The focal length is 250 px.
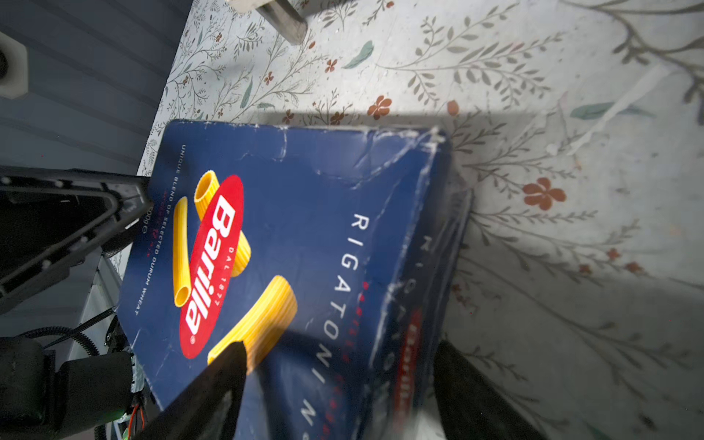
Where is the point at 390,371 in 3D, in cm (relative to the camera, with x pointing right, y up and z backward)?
(1.5, -4.4, -7.4)

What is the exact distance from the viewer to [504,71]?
128 millimetres

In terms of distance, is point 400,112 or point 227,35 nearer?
point 400,112

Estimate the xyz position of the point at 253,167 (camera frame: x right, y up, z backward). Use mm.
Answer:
(-39, 20, -114)

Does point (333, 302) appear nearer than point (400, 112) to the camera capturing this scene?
Yes

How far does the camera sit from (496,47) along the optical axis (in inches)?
5.21

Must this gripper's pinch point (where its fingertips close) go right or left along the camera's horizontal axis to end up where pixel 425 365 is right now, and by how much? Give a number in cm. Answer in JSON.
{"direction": "right", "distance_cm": 3.6}

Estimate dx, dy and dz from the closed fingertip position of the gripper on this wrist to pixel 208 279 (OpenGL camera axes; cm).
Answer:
(-6.2, 2.1, -2.5)

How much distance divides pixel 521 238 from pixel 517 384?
57 mm

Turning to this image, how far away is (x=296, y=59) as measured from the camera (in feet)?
0.77

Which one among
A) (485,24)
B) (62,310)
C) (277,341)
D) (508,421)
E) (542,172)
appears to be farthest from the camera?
(62,310)

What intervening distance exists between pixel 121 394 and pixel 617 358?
0.38 m

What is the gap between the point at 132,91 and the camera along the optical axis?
0.45 metres

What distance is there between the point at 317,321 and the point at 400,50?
0.557ft

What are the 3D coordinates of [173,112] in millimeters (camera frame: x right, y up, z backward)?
(-264, 152, -391)

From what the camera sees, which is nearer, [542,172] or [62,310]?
[542,172]

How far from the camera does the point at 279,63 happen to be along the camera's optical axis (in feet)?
0.81

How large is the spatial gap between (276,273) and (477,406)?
73 millimetres

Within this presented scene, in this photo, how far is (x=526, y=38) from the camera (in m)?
0.12

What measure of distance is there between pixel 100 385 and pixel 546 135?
402 millimetres

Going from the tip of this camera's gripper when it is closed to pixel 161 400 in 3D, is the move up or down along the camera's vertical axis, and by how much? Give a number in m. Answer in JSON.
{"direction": "down", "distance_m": 0.039}

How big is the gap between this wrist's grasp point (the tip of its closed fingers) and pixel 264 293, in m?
0.04

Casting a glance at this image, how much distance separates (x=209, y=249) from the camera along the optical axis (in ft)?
0.41

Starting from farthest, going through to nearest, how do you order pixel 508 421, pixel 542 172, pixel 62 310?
pixel 62 310 → pixel 542 172 → pixel 508 421

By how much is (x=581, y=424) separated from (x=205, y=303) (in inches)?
6.25

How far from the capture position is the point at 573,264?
3.92 inches

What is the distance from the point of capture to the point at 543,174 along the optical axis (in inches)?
4.36
